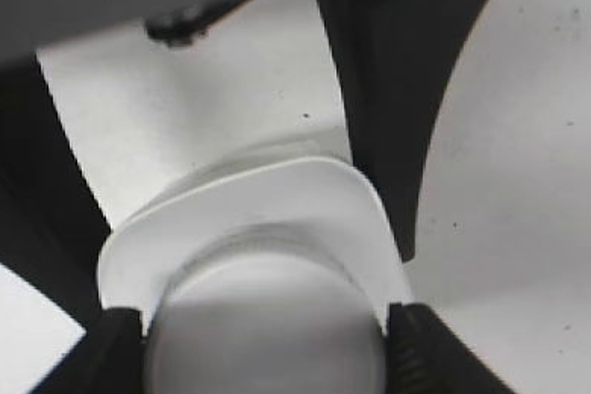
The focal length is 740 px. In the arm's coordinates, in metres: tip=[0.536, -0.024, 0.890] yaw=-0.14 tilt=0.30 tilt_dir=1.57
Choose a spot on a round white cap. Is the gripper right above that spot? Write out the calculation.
Round white cap: pixel (264, 365)
Spot straight below the gripper: (267, 363)
Offset right in the picture ≈ 0.000 m
Offset up in the picture ≈ 0.001 m
Picture right, in the arm's axes = (cos(yaw), sin(yaw)) = (cos(-0.14), sin(-0.14)) = (0.990, -0.140)
Picture up, in the arm's axes = (-sin(yaw), cos(yaw)) = (0.140, 0.990)
Move = offset right × picture right + offset up × picture up = 0.000 × (0.990, -0.140) + 0.001 × (0.140, 0.990) = (0.000, 0.001) m
New position = tip + move = (0.536, -0.024) + (0.000, 0.001) = (0.536, -0.023) m
Length of the move = √(0.000² + 0.001²) = 0.001 m
Lined up (within 0.02 m)? 0.001 < 0.02, so yes
